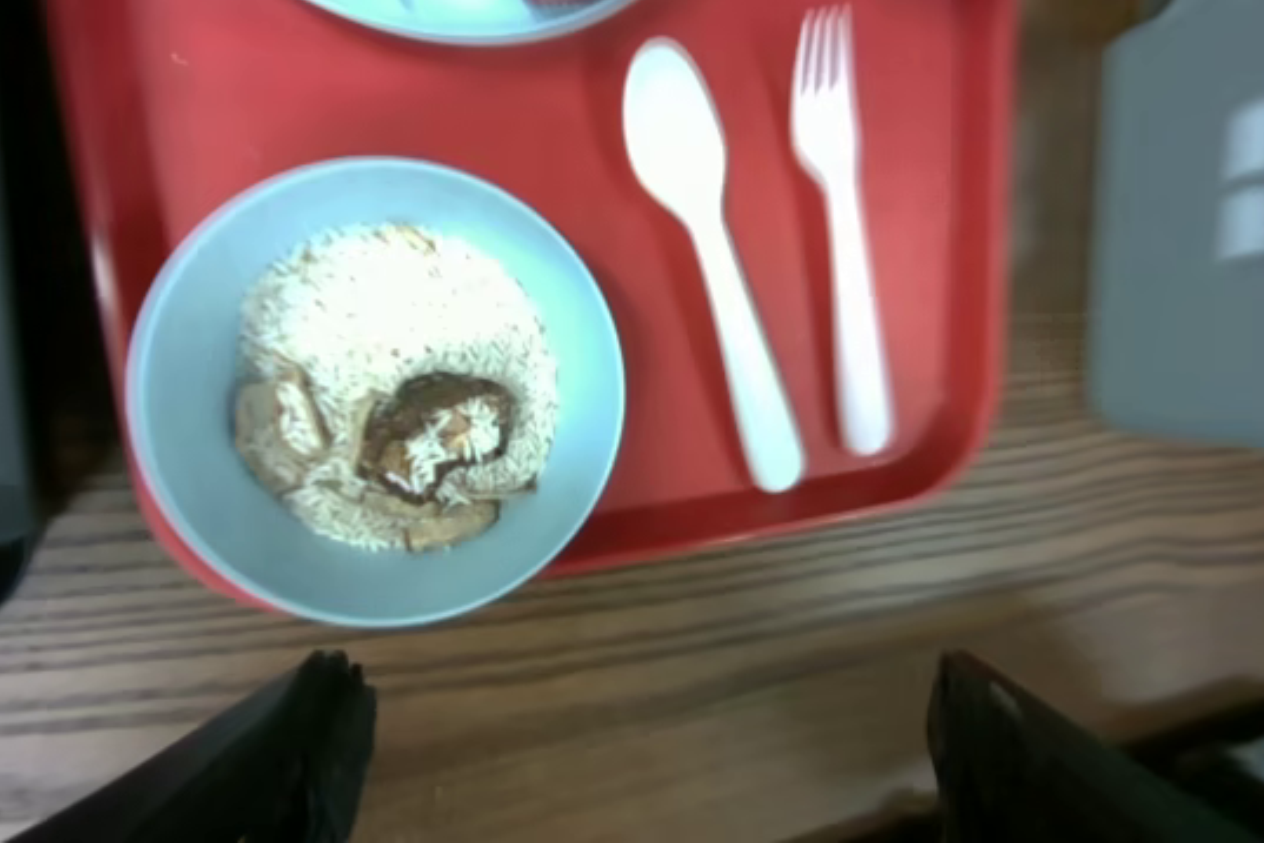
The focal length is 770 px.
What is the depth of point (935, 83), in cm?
28.8
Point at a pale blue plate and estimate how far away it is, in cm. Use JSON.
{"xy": [328, 582], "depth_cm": 20.8}
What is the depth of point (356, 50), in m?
0.218
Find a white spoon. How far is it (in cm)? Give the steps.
Pixel: (674, 133)
Edge pixels: (649, 42), (762, 487)
Size in the image = sqrt((762 - 649)^2 + (487 - 42)^2) = 459 px
Physical size ≈ 15.4 cm
Depth = focal length * physical size / size in the image = 770 * 15.4 / 459 = 25.8 cm
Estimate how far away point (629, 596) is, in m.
0.281
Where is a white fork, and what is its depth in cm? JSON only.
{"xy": [825, 111], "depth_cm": 26.6}
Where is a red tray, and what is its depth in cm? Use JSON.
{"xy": [229, 88], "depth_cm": 20.8}
